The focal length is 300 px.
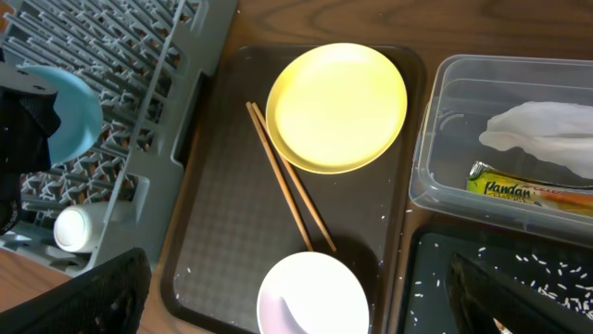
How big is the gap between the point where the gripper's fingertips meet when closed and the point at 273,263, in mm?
302

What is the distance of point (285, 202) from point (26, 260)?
48.3 cm

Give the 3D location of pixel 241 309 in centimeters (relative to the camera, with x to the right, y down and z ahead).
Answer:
(-6.6, 18.2, 38.0)

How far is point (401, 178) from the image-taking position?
1.186ft

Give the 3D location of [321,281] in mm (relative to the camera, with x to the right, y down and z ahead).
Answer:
(32, 132, 341)

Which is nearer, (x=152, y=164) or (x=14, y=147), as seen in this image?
(x=14, y=147)

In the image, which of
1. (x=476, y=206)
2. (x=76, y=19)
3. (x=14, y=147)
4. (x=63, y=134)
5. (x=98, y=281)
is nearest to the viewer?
(x=98, y=281)

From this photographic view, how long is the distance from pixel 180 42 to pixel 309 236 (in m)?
0.321

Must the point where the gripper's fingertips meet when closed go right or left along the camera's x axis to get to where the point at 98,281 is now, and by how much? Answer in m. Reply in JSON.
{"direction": "left", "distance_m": 0.050}

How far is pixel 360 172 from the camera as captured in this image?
1.243 ft

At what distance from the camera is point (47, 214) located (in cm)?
50.3

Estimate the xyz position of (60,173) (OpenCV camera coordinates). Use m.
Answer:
(-0.402, 0.014, 0.514)

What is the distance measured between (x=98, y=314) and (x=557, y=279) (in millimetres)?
384

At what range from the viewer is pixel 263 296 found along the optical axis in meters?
0.331

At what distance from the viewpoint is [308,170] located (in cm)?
38.8

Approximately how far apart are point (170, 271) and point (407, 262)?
0.318 metres

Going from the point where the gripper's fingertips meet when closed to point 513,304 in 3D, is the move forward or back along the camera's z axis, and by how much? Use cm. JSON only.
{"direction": "back", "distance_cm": 3.1}

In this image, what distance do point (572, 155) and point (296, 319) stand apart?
0.338 meters

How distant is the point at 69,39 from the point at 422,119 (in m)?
0.689

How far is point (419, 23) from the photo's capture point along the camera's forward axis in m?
0.410

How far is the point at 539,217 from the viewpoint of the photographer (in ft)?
0.891

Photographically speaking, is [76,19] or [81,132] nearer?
[81,132]

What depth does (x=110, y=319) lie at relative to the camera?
85 mm

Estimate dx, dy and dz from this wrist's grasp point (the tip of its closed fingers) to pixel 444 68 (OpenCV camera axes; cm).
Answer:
(14.1, -12.6, 18.4)

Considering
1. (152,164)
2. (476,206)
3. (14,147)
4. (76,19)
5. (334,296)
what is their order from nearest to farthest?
(14,147) < (476,206) < (334,296) < (152,164) < (76,19)

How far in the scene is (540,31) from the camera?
1.181ft

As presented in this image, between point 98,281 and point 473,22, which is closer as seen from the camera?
point 98,281
